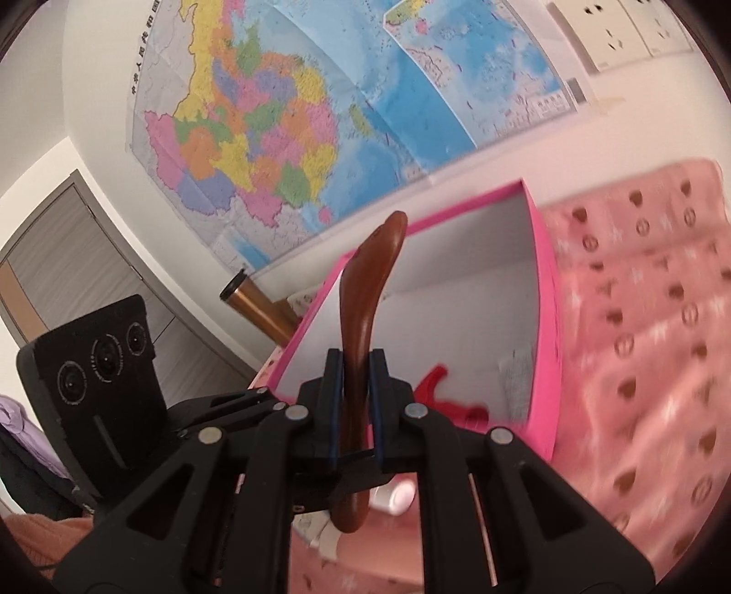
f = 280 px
What is the depth value of the pink box at (543, 320)?
A. 135mm
B. 205mm
A
Work out how much farther the spot at (351, 60) lies from the camera than the spot at (514, 413) does.
A. 31mm
B. 114mm
C. 16mm
D. 59mm
D
Find the depth of the spot at (421, 84).
A. 390mm
B. 621mm
C. 244mm
D. 153mm
C
Give the 3D distance separating the spot at (351, 60) and the pink box at (543, 320).
A. 193mm
B. 328mm
B
How far back from the lens is the spot at (170, 448)?
A. 69mm
B. 107mm
B
How far is it from the spot at (317, 202) over to the spot at (529, 386)?
A. 238mm
B. 403mm
B
Is the spot at (317, 202) nearer than 600mm to the camera or not?
A. No
B. Yes
B
camera to the spot at (561, 218) distance pls
A. 408mm
B. 247mm
C. 150mm
B
